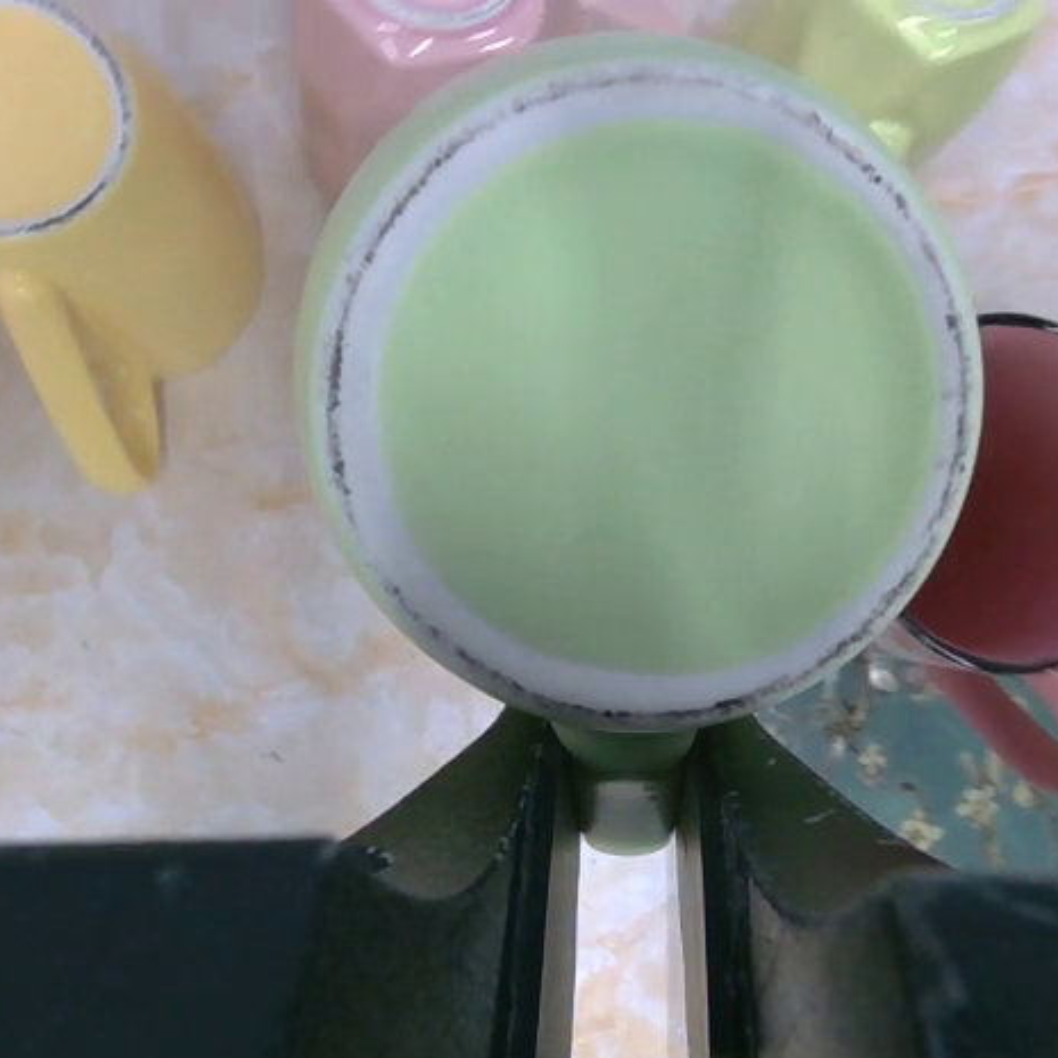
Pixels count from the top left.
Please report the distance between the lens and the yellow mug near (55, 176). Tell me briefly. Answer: 21.3 cm.
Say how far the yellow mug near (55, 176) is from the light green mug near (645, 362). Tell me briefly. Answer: Estimated: 19.5 cm.
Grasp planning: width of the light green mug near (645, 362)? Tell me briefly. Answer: Just about 5.6 cm.
